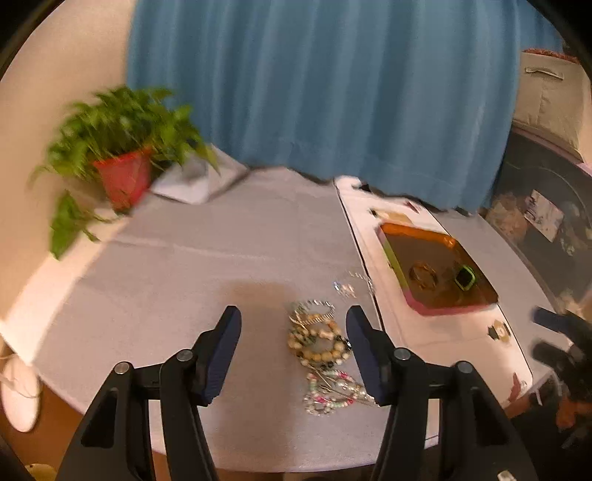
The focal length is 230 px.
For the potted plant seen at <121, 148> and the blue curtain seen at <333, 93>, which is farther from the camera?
the blue curtain
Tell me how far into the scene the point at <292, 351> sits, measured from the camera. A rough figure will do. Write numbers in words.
two hundred fifty-four millimetres
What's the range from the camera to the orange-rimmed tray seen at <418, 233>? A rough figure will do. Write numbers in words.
five hundred thirteen millimetres
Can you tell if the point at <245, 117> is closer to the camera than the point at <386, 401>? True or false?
false
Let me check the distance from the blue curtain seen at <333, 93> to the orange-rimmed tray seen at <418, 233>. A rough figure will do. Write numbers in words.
four hundred twenty-six millimetres
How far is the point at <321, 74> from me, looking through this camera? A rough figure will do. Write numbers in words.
four hundred seventy-four millimetres
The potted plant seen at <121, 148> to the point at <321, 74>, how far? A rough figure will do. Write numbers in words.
five hundred twenty-nine millimetres
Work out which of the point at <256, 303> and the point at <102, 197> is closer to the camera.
the point at <256, 303>
